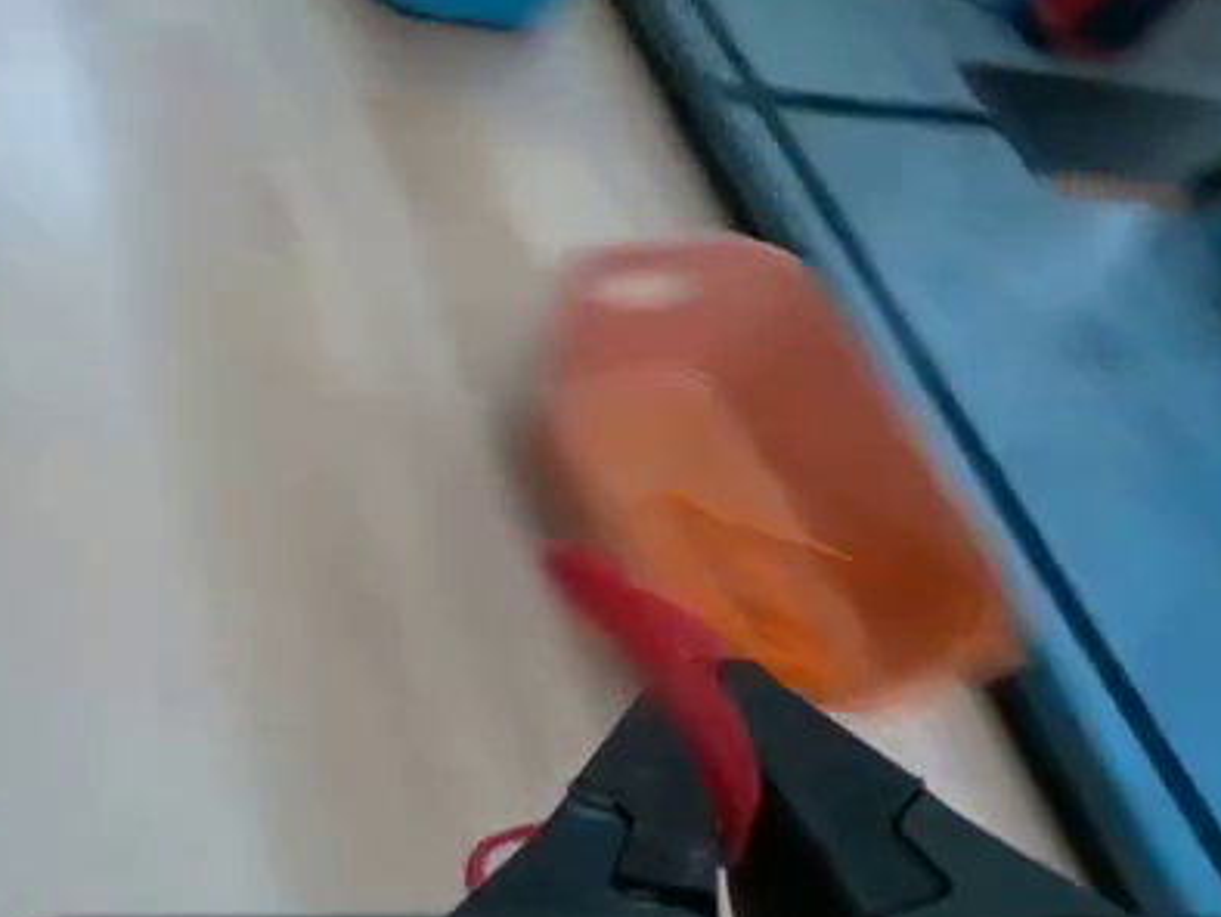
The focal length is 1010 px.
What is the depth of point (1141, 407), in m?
2.079
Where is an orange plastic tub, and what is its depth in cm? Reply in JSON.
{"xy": [751, 487], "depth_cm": 35.3}
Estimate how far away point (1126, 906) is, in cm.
32.8
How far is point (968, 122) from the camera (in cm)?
238.5
